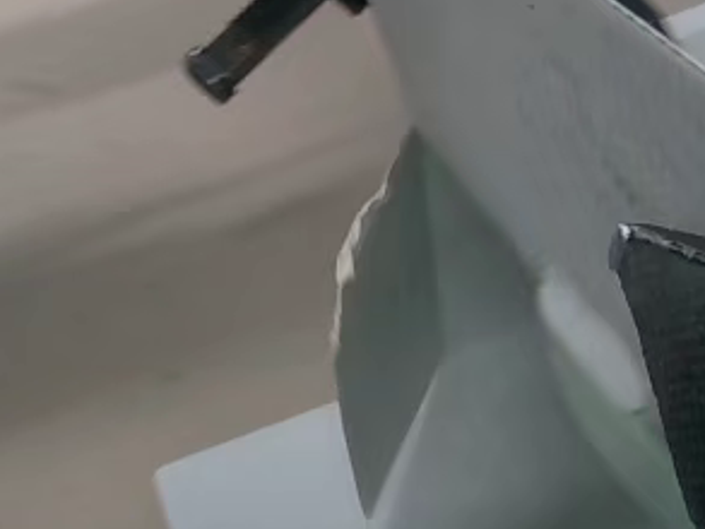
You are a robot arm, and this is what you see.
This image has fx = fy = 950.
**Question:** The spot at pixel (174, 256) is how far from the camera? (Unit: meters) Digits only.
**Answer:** 0.302

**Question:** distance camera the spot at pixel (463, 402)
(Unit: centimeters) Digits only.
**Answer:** 23.6

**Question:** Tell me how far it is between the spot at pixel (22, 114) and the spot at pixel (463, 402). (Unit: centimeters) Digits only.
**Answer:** 22.4

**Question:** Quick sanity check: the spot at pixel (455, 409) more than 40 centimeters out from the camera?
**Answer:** no

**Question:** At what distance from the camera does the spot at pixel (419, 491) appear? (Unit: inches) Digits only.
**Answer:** 9.4

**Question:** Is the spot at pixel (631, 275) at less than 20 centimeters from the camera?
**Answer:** yes

